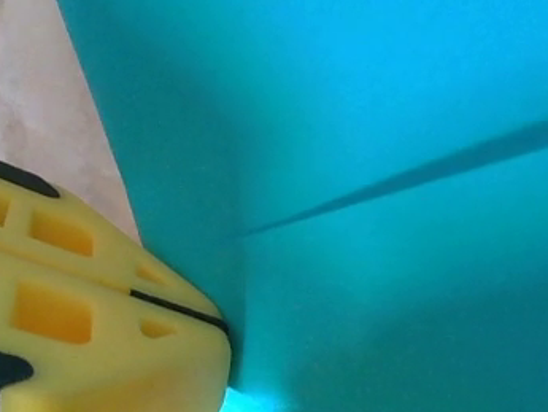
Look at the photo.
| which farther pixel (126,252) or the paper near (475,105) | pixel (126,252) |
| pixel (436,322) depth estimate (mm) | 67 |
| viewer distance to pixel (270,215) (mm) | 84 |
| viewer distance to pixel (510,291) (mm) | 60 |
